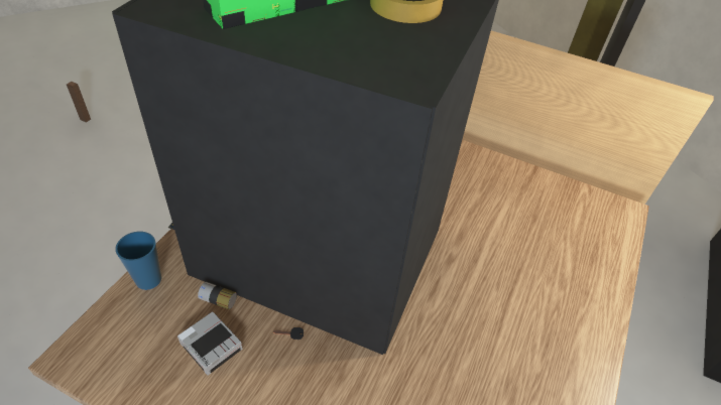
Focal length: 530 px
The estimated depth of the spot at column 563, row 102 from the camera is 1266 millimetres.
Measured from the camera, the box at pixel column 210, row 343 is 895 millimetres away.
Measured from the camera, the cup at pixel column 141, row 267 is 933 millimetres away.
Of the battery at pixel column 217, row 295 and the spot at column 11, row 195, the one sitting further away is the spot at column 11, row 195.
